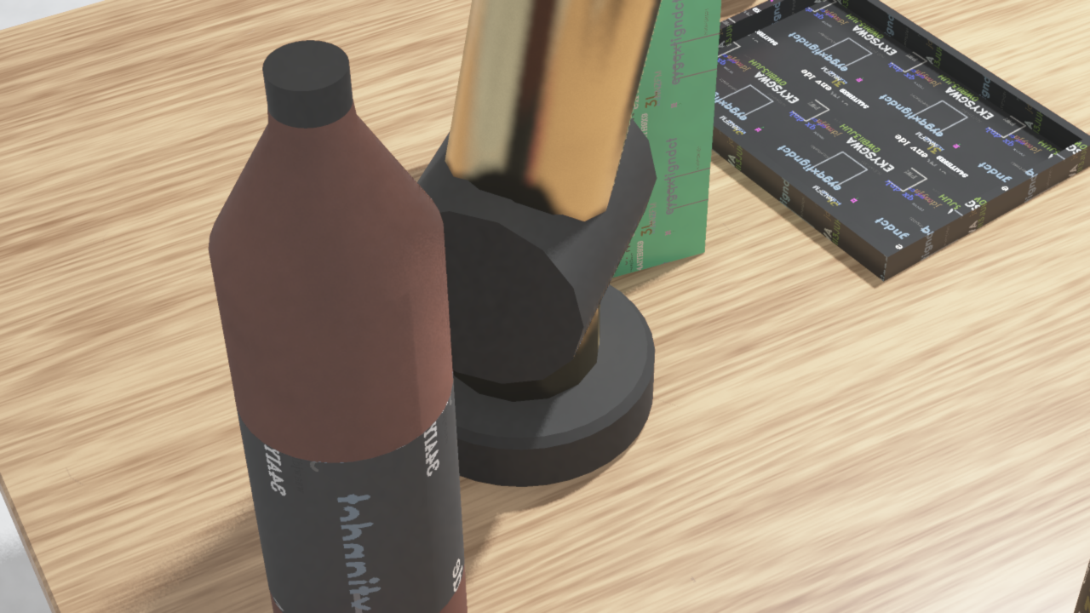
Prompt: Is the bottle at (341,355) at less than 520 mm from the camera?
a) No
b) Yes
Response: a)

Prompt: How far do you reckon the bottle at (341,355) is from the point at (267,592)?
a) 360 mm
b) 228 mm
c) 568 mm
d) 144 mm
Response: b)

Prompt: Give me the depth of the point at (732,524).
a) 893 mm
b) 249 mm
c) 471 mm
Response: a)

